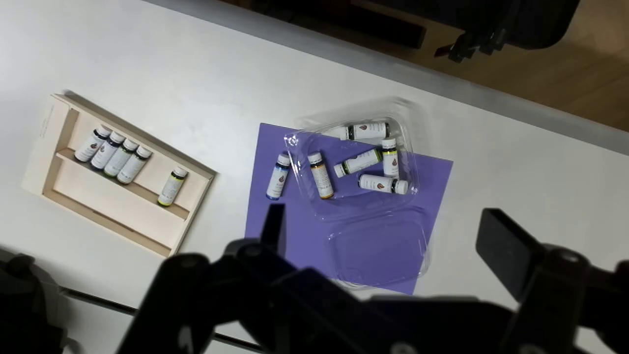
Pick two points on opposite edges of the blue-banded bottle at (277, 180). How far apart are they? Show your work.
True size ≈ 8.2 cm
Endpoints: (272, 199), (286, 153)
Apparent size = √((286 − 272)² + (199 − 153)²) = 48 px
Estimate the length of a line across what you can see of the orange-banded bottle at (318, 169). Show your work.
True size ≈ 8.0 cm
Endpoints: (313, 153), (328, 198)
Apparent size = √((328 − 313)² + (198 − 153)²) = 47 px
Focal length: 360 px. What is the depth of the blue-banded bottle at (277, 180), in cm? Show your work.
Distance = focal length × true size ÷ apparent size = 360 × 8.2 ÷ 48 = 61.5 cm
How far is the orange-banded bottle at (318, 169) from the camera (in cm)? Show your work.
Distance = focal length × true size ÷ apparent size = 360 × 8.0 ÷ 47 = 61.3 cm
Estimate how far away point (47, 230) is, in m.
0.677
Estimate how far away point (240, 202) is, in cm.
64.2
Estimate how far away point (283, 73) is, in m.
0.575
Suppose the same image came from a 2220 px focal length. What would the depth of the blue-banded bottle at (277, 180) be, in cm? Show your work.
Distance = focal length × true size ÷ apparent size = 2220 × 8.2 ÷ 48 = 379.2 cm
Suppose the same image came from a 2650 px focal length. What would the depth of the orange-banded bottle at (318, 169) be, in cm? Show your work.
Distance = focal length × true size ÷ apparent size = 2650 × 8.0 ÷ 47 = 451.1 cm
